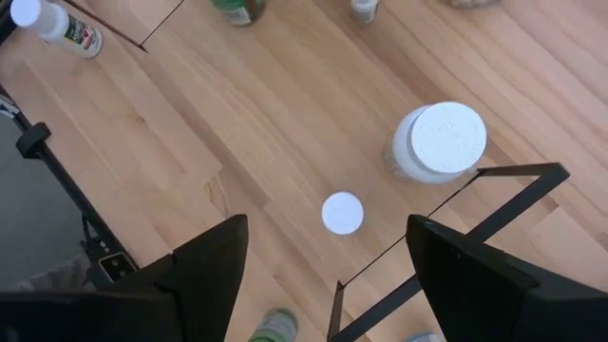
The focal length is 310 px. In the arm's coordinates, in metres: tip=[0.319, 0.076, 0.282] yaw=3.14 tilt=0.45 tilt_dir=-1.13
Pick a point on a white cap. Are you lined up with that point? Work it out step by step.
White cap: pixel (343, 208)
Going straight down, the gripper lands at: (353, 202)
Error right in the image: about -0.010 m
Error up in the image: about -0.005 m
Image right, in the arm's axes = (cos(yaw), sin(yaw)) = (cos(3.14), sin(3.14)) = (-1.000, 0.002)
Image up, in the arm's axes = (-sin(yaw), cos(yaw)) = (-0.002, -1.000)
Move = error right * image right + error up * image up = -0.010 * (-1.000, 0.002) + (-0.005) * (-0.002, -1.000) = (0.010, 0.005) m
Target = tip + move = (0.319, 0.076) + (0.010, 0.005) = (0.329, 0.081) m
Distance to move = sqrt(0.010^2 + 0.005^2) = 0.011 m
Lined up (within 0.02 m)? 0.011 < 0.02, so yes
